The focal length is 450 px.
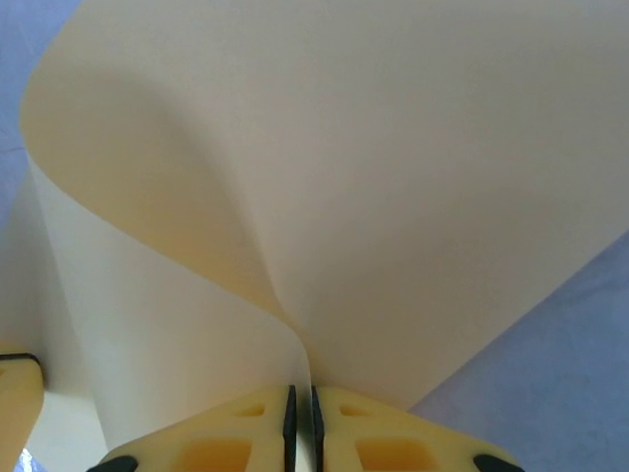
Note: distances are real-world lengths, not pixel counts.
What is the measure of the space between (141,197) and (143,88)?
0.86 inches

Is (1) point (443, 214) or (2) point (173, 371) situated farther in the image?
(2) point (173, 371)

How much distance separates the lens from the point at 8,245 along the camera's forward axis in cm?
11.0

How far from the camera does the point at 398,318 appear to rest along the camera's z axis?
8.2 cm

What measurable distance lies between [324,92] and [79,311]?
0.079 meters

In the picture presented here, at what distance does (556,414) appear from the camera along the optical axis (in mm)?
78

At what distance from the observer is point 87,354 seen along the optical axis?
0.109m

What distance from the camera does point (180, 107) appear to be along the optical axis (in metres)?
0.085

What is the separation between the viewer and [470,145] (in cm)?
7.1

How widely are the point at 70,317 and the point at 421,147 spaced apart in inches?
3.61

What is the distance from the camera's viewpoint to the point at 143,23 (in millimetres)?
84

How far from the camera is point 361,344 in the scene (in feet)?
0.280

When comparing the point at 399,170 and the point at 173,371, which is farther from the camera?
the point at 173,371

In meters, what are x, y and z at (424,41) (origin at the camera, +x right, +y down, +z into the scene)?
(0.017, -0.030, 0.069)

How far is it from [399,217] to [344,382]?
0.114ft

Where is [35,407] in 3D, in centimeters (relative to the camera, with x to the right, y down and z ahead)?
(-7.3, 4.5, 11.2)

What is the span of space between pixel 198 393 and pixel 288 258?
1.59 inches

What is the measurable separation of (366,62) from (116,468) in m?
0.069

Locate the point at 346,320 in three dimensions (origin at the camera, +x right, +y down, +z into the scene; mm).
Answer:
(6, 16, 85)

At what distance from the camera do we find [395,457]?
0.066 metres
